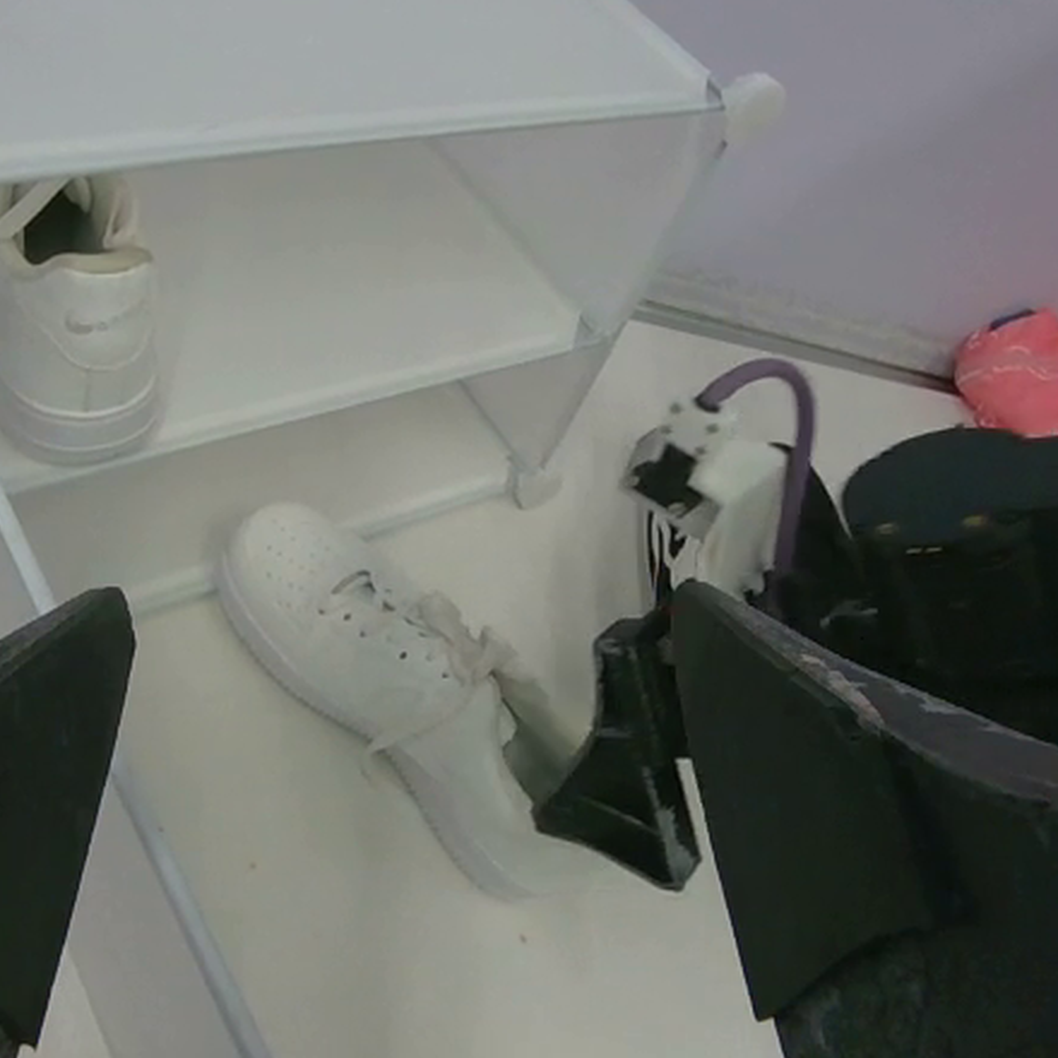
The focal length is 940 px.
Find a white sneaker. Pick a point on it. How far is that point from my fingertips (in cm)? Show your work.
Where the fingertips would meet: pixel (397, 605), depth: about 14.9 cm
White sneaker: pixel (373, 652), depth: about 50.2 cm
Ahead = object depth - fingertip depth = 50.2 - 14.9 = 35.3 cm
Right of the fingertips: about -1.8 cm
Down from the fingertips: about 7.1 cm
Straight-line distance = sqrt(ahead^2 + right^2 + down^2) = sqrt(35.3^2 + (-1.8)^2 + 7.1^2) = 36.1 cm
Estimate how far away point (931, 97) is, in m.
0.735
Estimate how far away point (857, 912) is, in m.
0.088
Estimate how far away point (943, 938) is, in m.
0.074
